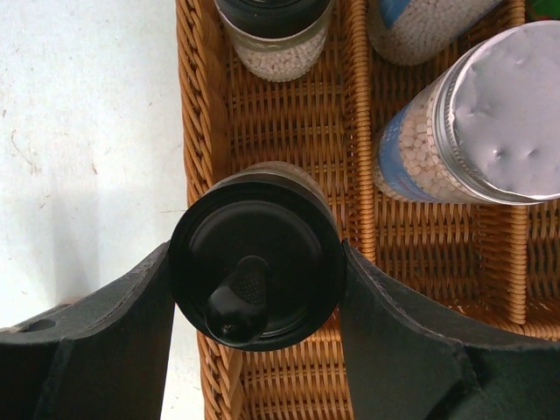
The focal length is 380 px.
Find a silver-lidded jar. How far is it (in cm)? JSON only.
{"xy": [510, 136], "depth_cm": 11.7}
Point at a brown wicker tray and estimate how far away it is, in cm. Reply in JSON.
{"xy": [522, 266], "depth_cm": 21.1}
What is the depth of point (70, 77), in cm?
29.5
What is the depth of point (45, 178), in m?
0.300
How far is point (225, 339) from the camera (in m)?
0.099
